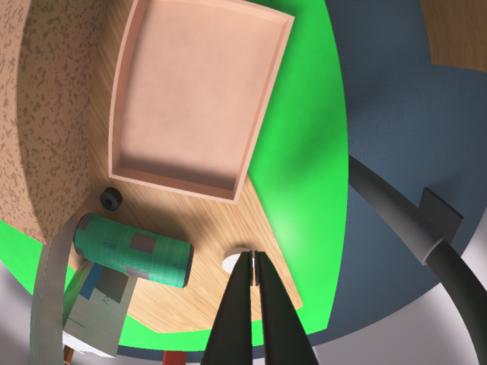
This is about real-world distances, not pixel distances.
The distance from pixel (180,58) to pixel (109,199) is 6.3 inches.
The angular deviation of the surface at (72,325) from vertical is 0°.
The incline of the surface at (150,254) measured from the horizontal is 57°.
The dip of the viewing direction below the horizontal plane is 62°.
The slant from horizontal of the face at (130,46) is 89°.
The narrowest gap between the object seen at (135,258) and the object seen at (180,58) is 2.2 inches.
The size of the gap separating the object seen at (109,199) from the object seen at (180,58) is 1.0 inches.
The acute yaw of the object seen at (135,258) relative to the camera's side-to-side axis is 19°.
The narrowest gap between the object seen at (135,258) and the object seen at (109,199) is 0.5 inches.
